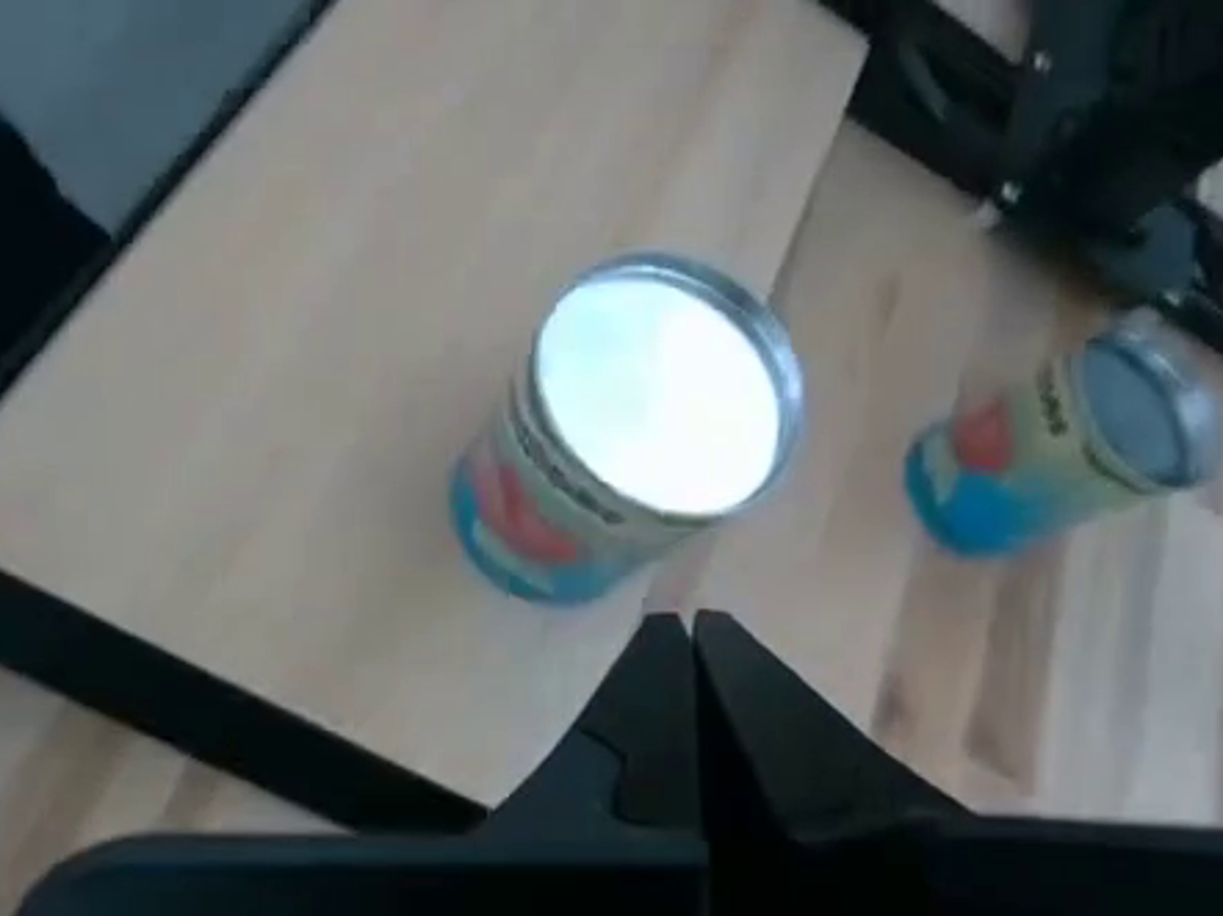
open gripper how much for the blue-labelled can? Measure in mm. No need to be exact.
55 millimetres
At what distance from the camera does the pale plywood shelf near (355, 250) appear? Measure in mm. No need to be exact.
289 millimetres
Report the depth value at the blue-labelled can. Measure in mm. No need to be exact.
317 millimetres
Estimate the true distance between the blue-labelled can near (1074, 441) and the pale plywood shelf. Measure in mm. No need to be exact.
258 millimetres
